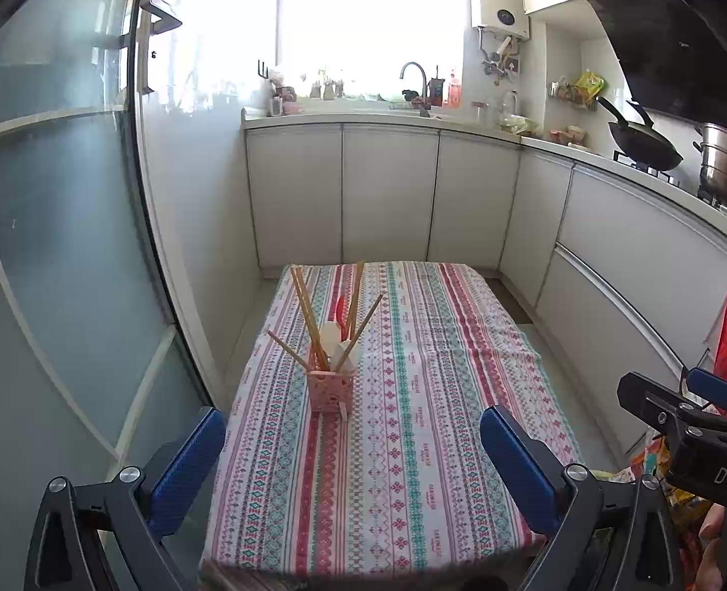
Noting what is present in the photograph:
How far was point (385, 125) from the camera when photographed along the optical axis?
3.677ft

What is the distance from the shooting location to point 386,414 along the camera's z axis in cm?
48.1

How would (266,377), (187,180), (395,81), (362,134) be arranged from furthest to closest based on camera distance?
(395,81)
(362,134)
(187,180)
(266,377)

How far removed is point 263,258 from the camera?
140.9 cm

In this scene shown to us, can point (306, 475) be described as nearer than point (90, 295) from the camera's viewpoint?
No

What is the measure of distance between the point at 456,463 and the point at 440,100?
184.0 centimetres

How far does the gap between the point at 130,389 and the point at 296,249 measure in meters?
1.140

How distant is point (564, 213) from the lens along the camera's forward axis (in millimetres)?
942

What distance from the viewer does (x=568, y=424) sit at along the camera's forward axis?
0.443 metres

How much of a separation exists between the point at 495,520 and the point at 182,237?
2.863 feet

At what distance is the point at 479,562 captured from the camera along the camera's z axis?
0.882ft

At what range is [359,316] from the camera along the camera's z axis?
71.6 cm

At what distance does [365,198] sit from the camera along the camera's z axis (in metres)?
1.288

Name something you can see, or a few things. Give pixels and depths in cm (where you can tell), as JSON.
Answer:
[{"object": "red-handled utensil", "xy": [340, 305]}, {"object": "white spoon", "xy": [334, 337], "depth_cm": 46.4}, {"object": "glass door", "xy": [64, 269]}, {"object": "pink perforated plastic utensil holder", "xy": [330, 391], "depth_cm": 44.8}]

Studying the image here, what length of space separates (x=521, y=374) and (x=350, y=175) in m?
1.018

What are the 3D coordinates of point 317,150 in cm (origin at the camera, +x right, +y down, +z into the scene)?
(-18.5, -60.1, 116.2)

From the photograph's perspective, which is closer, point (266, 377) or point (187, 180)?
point (266, 377)

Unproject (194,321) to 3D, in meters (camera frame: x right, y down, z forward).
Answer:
(-0.317, 0.044, 0.514)
